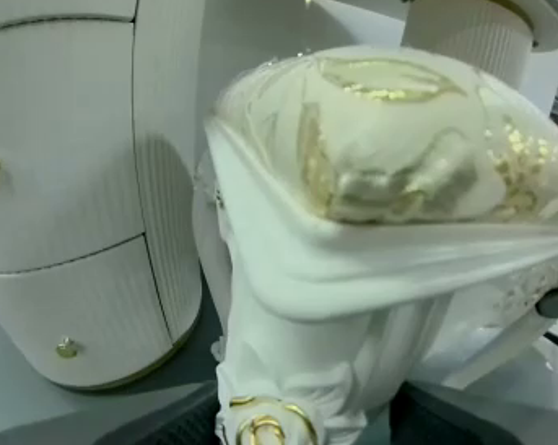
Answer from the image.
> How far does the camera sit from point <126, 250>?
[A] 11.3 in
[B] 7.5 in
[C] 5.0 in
[A]
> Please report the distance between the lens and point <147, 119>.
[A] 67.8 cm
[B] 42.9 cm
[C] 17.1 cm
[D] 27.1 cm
[D]
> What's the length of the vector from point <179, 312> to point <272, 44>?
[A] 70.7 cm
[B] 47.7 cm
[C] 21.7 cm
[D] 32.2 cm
[A]
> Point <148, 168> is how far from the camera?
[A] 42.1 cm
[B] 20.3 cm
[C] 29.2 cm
[C]
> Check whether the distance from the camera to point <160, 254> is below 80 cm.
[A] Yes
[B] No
[A]
